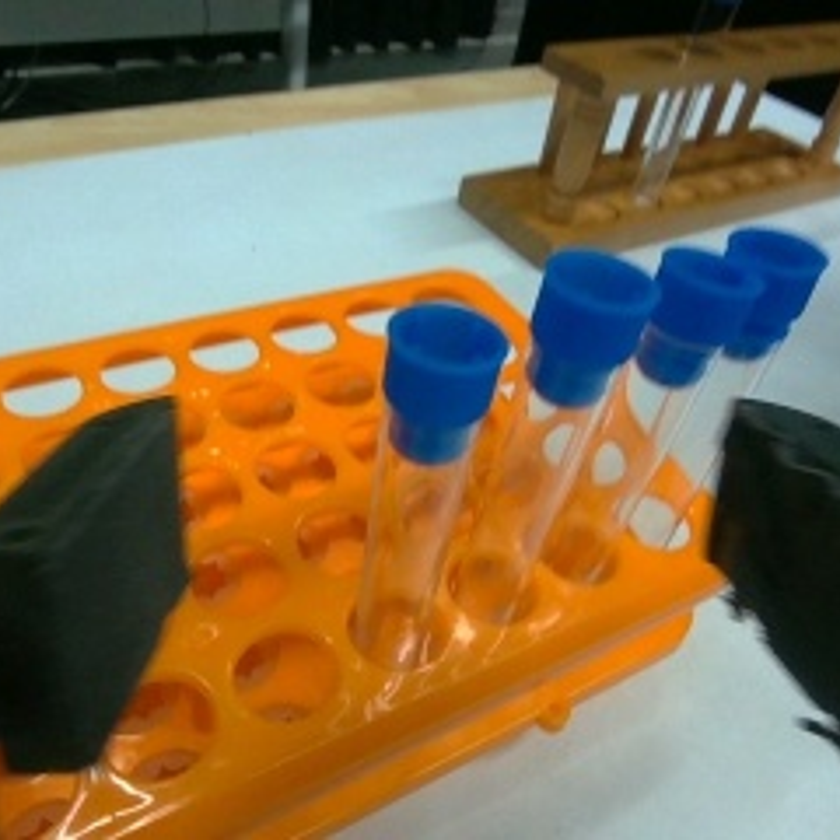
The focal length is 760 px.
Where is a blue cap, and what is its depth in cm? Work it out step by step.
Location: (596, 295)
Endpoints: (543, 398), (613, 257)
Size in pixels = √((613 − 543)² + (398 − 257)²) = 157 px
Physical size ≈ 2.3 cm
Distance from the camera = focal length × physical size / size in pixels = 760 × 2.3 / 157 = 11.1 cm
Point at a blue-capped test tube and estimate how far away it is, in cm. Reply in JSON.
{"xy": [446, 344], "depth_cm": 10.4}
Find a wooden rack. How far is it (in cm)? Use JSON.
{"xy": [551, 204], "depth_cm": 34.0}
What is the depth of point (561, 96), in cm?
34.6
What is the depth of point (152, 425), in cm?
8.7
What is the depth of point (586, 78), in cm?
29.2
